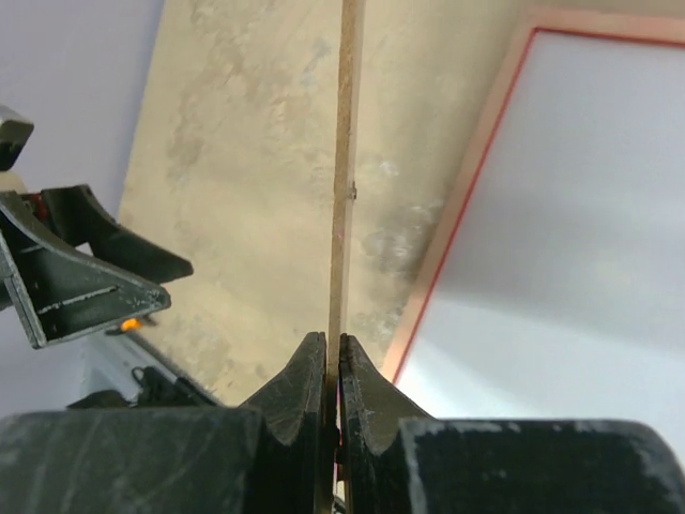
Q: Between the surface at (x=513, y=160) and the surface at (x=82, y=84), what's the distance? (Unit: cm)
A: 63cm.
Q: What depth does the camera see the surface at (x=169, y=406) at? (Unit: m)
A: 0.65m.
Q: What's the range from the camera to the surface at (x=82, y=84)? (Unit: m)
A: 0.69m.
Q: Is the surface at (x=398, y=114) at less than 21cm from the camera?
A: Nope.
